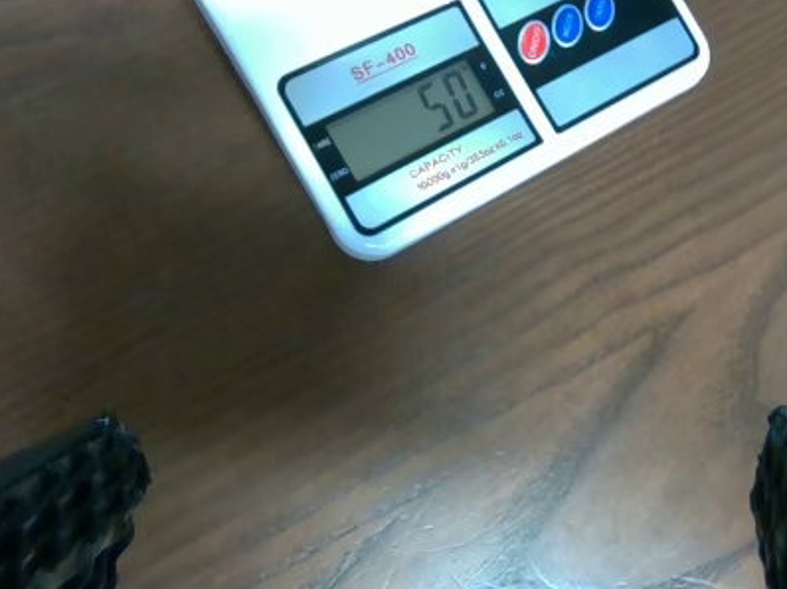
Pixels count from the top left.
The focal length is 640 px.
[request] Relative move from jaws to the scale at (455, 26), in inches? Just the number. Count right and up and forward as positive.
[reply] +0.0, +1.6, +5.8
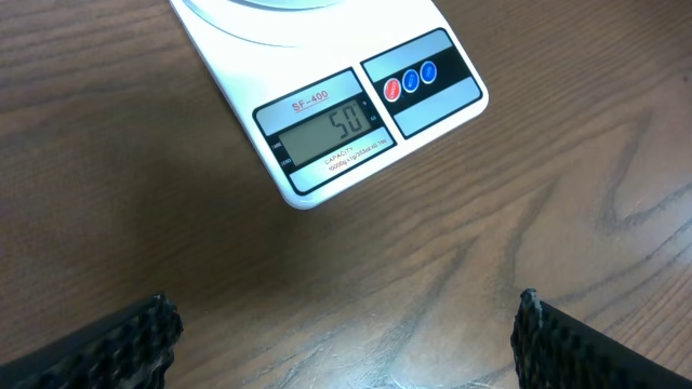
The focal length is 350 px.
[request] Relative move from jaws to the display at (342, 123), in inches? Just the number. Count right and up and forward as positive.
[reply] -0.1, +0.8, +5.2
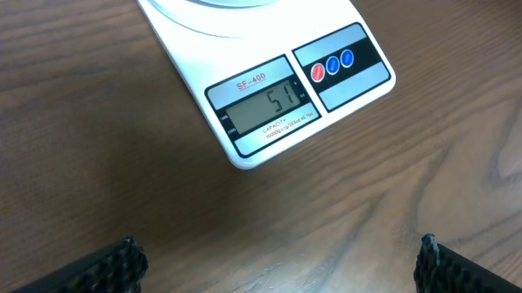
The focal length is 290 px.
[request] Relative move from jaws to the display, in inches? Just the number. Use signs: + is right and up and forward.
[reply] -0.1, +0.8, +5.2
